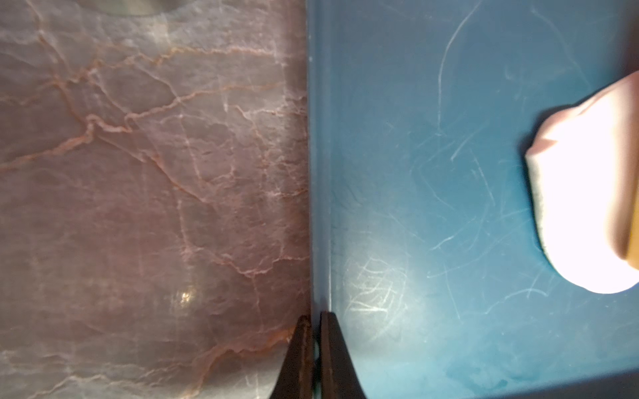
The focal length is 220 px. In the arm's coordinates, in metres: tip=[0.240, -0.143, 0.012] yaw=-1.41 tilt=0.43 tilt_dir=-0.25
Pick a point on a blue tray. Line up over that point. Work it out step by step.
Blue tray: at (438, 80)
Spot straight below the gripper: (316, 320)
Offset right in the image ≈ 0.050 m
Offset up in the image ≈ 0.095 m
Image right, in the arm's axes = (cos(yaw), sin(yaw)) = (cos(-1.41), sin(-1.41)) = (0.160, -0.987)
Image up, in the arm's axes = (-sin(yaw), cos(yaw)) = (0.987, 0.160)
Move = offset right × image right + offset up × image up = 0.050 × (0.160, -0.987) + 0.095 × (0.987, 0.160) = (0.102, -0.034) m
Goal = tip + move = (0.240, -0.143) + (0.102, -0.034) = (0.342, -0.177) m
Length of the move = √(0.102² + (-0.034)²) = 0.108 m
Lined up to begin with (within 0.02 m)? 0.108 ≥ 0.02, so no
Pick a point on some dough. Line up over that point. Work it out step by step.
Dough: at (582, 153)
Spot straight below the gripper: (316, 320)
Offset right in the image ≈ 0.115 m
Offset up in the image ≈ 0.066 m
Image right, in the arm's axes = (cos(yaw), sin(yaw)) = (cos(-1.41), sin(-1.41)) = (0.160, -0.987)
Image up, in the arm's axes = (-sin(yaw), cos(yaw)) = (0.987, 0.160)
Move = offset right × image right + offset up × image up = 0.115 × (0.160, -0.987) + 0.066 × (0.987, 0.160) = (0.084, -0.103) m
Goal = tip + move = (0.240, -0.143) + (0.084, -0.103) = (0.324, -0.246) m
Length of the move = √(0.084² + (-0.103)²) = 0.133 m
Lined up to begin with (within 0.02 m)? 0.133 ≥ 0.02, so no
